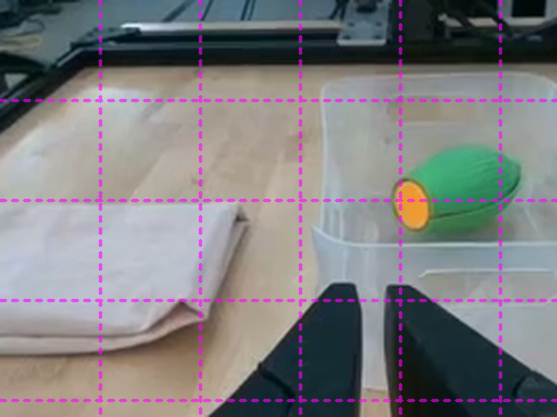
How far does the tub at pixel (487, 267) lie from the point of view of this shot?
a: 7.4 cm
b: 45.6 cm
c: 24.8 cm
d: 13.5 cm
c

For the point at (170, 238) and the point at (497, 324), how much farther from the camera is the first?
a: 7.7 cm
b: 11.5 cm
b

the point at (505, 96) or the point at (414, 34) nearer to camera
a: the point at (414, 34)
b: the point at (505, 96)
b

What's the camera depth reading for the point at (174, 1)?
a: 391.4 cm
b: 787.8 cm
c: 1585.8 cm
a

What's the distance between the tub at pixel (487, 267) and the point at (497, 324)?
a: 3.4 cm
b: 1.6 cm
a

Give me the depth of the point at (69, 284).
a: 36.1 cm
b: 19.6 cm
a

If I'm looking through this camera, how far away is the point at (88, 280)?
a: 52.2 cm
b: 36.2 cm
b

